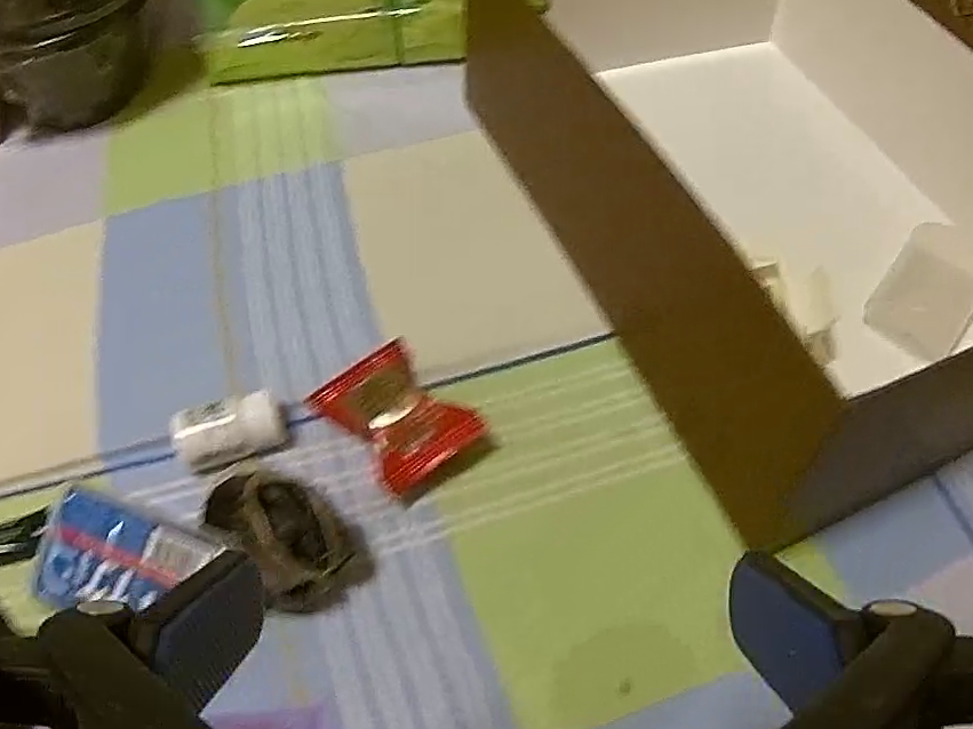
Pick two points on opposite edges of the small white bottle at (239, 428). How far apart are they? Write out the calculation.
Actual size ≈ 5.5 cm
Edge pixels: (174, 449), (290, 413)
Size in pixels = √((290 − 174)² + (449 − 413)²) = 121 px
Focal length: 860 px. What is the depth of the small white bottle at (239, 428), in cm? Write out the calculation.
Depth = focal length × actual size / size in pixels = 860 × 5.5 / 121 = 39.1 cm
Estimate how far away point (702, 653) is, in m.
0.318
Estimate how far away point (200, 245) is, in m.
0.452
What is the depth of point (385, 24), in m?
0.526
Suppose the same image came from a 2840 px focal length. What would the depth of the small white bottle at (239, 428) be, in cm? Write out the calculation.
Depth = focal length × actual size / size in pixels = 2840 × 5.5 / 121 = 129.1 cm
